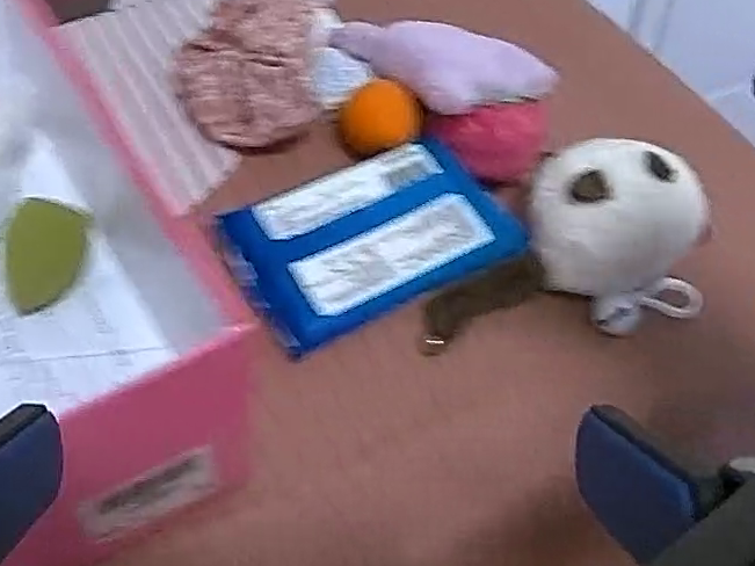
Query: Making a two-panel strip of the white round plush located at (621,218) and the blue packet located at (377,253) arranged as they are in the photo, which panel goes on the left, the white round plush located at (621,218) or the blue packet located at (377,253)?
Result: the blue packet
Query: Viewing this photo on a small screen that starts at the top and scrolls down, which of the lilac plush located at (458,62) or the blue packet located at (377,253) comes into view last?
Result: the blue packet
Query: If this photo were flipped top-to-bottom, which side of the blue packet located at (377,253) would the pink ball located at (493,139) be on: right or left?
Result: right
